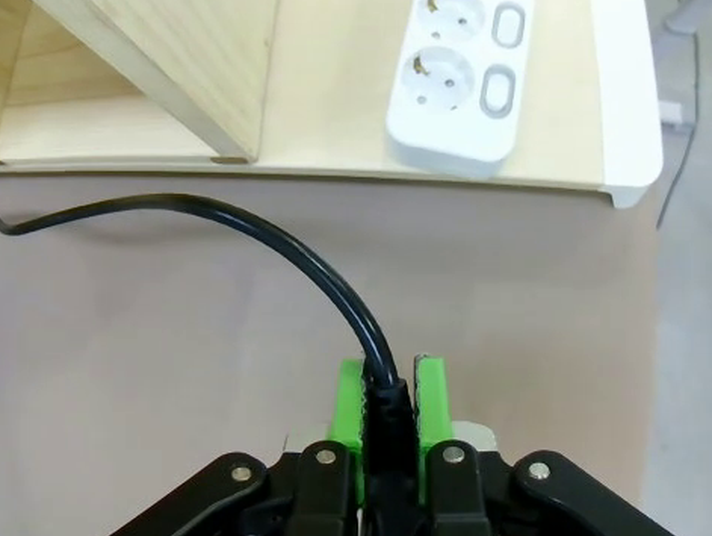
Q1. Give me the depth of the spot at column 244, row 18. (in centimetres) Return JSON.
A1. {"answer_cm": 26.6}

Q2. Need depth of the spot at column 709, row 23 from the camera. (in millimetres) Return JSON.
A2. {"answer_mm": 1226}

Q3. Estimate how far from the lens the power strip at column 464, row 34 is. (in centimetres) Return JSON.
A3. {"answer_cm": 27.8}

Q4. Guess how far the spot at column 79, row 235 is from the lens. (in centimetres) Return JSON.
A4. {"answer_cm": 38.6}

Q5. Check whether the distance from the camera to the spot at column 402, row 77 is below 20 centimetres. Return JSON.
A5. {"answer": false}

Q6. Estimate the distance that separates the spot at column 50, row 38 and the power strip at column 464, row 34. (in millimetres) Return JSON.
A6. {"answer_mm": 287}

